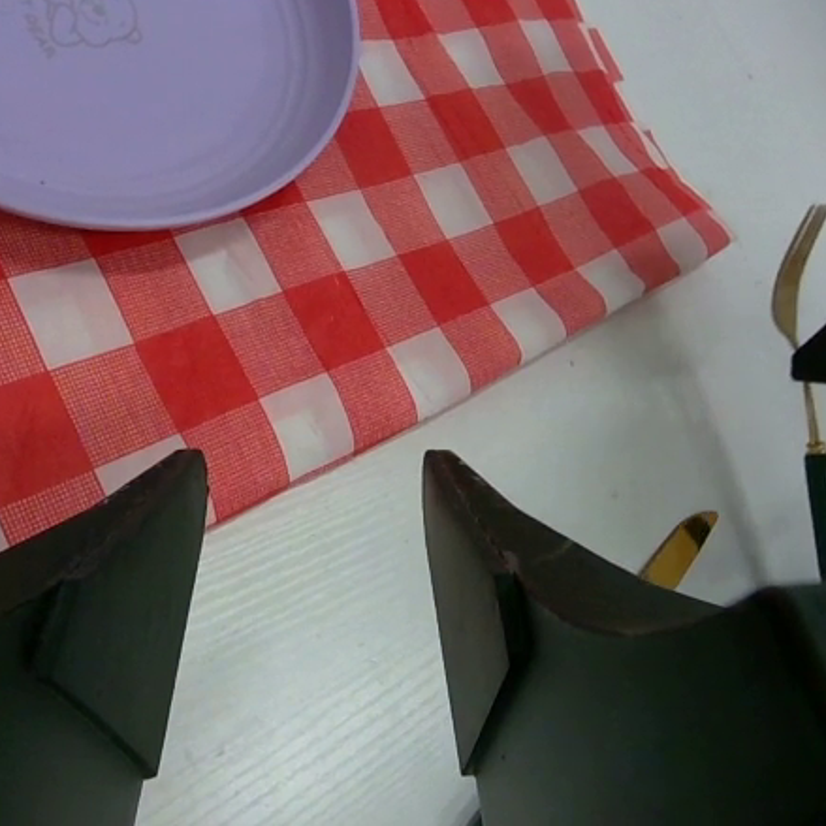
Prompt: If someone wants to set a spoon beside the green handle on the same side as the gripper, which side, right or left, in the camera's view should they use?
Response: Left.

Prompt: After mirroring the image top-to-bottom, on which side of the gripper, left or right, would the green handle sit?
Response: Right.

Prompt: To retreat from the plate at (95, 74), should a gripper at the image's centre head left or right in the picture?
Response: Right.

